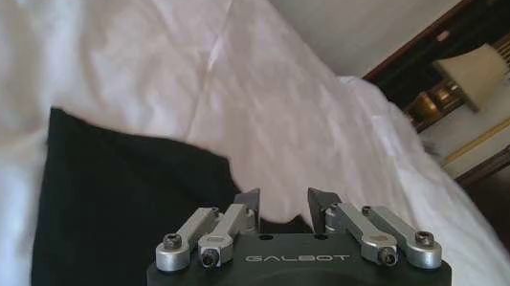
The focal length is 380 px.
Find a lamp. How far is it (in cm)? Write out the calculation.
Location: (477, 71)
Edges: (457, 85), (496, 52)
Size in the image = sqrt((496 - 457)^2 + (85 - 52)^2) = 51 px
True size: about 32.0 cm
Depth = focal length * true size / size in the image = 380 * 32.0 / 51 = 238.4 cm
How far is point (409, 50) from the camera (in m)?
3.57
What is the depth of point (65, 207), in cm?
26.1
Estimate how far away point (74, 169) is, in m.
0.29
